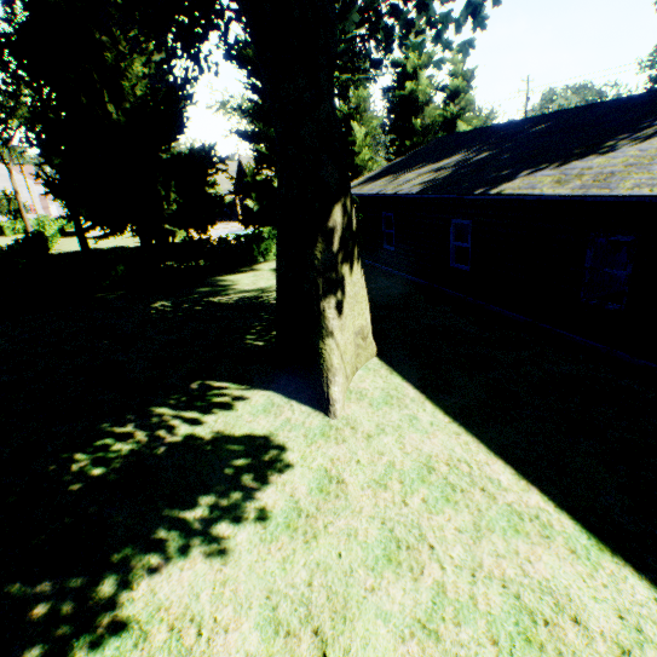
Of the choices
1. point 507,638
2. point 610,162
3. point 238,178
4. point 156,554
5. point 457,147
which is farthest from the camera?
point 238,178

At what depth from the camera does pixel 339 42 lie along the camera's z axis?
514 inches

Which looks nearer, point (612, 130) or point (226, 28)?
point (612, 130)

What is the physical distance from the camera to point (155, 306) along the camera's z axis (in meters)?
16.0

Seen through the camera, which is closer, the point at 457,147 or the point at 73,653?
the point at 73,653

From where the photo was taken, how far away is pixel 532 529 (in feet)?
15.3

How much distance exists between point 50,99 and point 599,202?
3129cm

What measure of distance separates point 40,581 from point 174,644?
6.90 feet

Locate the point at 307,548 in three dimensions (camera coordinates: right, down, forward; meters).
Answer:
(-0.24, 2.72, 4.81)

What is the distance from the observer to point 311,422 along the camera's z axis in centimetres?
729

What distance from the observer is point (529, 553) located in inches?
173

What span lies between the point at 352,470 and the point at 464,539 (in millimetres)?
1887

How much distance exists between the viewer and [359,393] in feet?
26.5

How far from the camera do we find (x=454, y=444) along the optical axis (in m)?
6.27

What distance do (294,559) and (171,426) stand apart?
4.09 metres

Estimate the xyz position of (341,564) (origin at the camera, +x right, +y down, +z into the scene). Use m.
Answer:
(0.16, 2.77, 4.56)

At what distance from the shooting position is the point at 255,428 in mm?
7305

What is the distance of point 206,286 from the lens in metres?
18.5

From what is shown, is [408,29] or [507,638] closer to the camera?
[507,638]

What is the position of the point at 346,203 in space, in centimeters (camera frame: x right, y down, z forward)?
(38, -253, 783)

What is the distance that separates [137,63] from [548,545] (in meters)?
27.6

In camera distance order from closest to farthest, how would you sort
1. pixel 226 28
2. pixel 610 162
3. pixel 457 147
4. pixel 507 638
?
pixel 507 638 → pixel 610 162 → pixel 226 28 → pixel 457 147

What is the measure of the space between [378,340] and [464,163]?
7.00 metres
